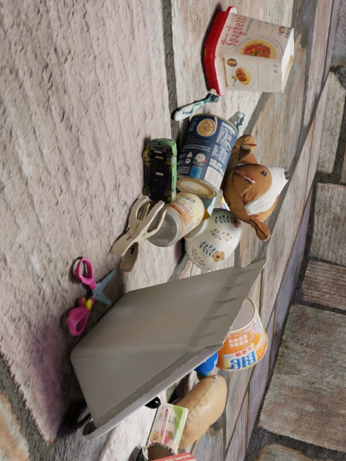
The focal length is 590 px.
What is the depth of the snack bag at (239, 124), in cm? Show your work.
Edge pixels: (234, 114), (209, 216)
Real span: about 17.6 cm
Apparent span = sqrt((234 - 209)^2 + (216 - 114)^2) = 105 px
Depth = focal length * real span / apparent span = 590 * 17.6 / 105 = 98.9 cm
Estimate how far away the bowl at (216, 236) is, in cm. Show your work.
Edge pixels: (235, 216), (192, 263)
Real span: about 10.7 cm
Apparent span = sqrt((235 - 192)^2 + (263 - 216)^2) = 64 px
Depth = focal length * real span / apparent span = 590 * 10.7 / 64 = 98.6 cm
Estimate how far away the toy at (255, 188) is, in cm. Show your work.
Edge pixels: (243, 135), (266, 240)
Real span: about 18.5 cm
Apparent span = sqrt((266 - 243)^2 + (240 - 135)^2) = 107 px
Depth = focal length * real span / apparent span = 590 * 18.5 / 107 = 102.0 cm
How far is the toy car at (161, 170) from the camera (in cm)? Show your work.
Edge pixels: (158, 138), (158, 201)
Real span: about 8.3 cm
Apparent span = 201 - 138 = 63 px
Depth = focal length * real span / apparent span = 590 * 8.3 / 63 = 77.7 cm
